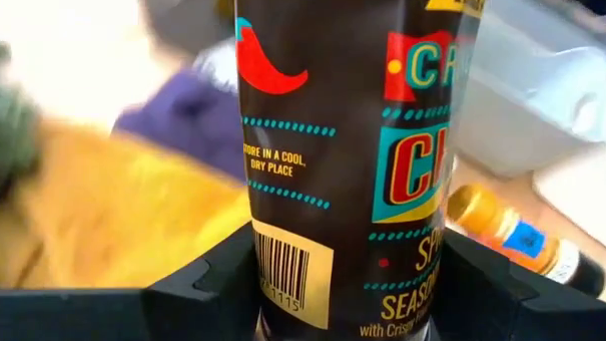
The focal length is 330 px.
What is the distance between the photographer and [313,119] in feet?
0.200

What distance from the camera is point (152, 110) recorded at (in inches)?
7.81

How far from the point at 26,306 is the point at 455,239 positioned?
0.283 feet

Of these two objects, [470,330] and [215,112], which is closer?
[470,330]

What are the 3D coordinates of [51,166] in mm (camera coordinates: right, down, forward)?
(-130, -2, 166)

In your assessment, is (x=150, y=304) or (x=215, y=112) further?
(x=215, y=112)

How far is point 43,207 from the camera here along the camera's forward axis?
153 millimetres

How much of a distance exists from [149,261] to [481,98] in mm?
265

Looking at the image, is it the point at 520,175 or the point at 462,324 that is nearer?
the point at 462,324

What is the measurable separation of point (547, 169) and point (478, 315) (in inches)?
12.19

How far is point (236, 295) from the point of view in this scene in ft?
0.233

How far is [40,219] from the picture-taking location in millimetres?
149

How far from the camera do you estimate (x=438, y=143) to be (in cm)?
6.1

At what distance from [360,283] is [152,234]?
141mm

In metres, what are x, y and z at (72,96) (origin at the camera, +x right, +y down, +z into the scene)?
(-0.174, -0.056, 0.244)

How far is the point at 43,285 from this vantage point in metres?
0.157

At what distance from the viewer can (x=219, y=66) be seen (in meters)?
0.250
